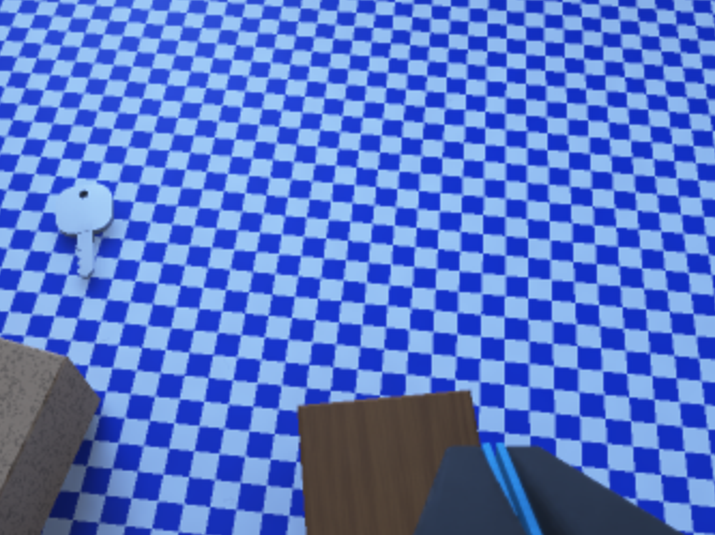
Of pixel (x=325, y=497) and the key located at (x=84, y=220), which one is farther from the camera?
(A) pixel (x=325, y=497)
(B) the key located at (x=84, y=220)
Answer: B
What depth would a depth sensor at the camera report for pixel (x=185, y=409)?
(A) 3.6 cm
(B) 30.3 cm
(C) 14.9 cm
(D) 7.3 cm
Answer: B
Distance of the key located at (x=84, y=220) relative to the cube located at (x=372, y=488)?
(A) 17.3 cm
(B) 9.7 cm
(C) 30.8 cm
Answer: A
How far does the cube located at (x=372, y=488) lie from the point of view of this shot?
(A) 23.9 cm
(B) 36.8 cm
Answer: A
